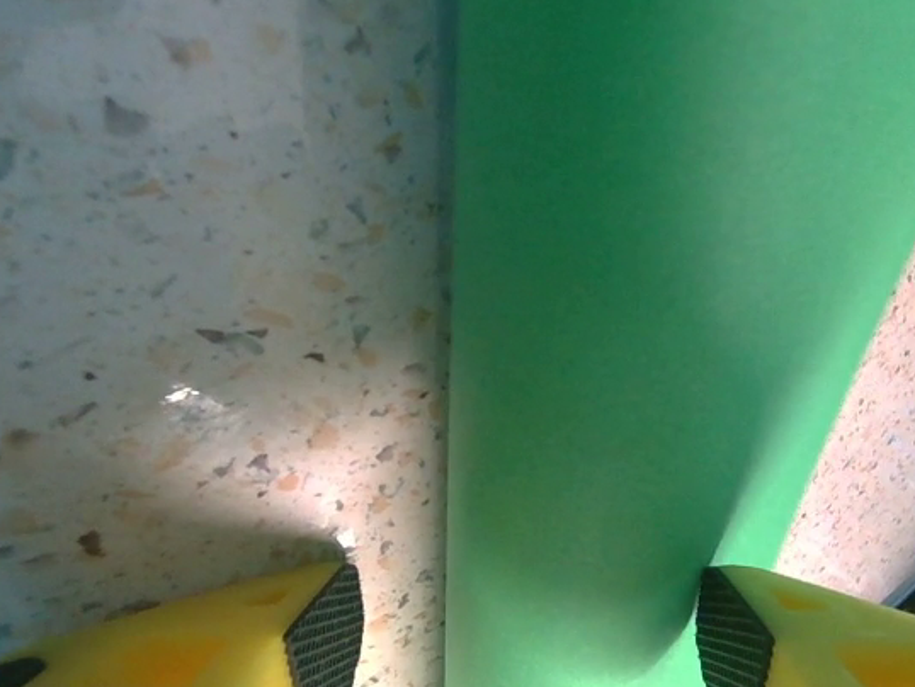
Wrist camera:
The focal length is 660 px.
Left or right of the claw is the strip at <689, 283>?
Right, I think.
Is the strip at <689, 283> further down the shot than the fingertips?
No.
